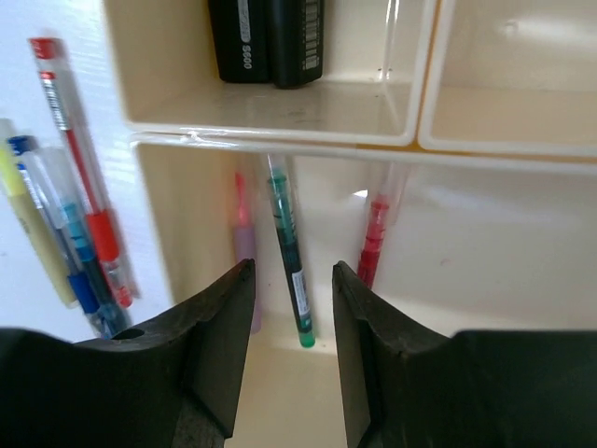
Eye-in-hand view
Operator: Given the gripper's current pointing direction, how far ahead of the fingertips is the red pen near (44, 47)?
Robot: About 7.3 centimetres.
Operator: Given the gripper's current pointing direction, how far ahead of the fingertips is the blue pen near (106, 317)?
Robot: About 2.1 centimetres.
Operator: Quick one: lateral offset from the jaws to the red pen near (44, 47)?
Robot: 10.6 centimetres to the left.
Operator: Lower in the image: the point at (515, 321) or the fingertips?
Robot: The point at (515, 321).
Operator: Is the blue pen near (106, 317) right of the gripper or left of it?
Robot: Left.
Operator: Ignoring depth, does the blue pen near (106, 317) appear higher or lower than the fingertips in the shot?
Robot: Lower.
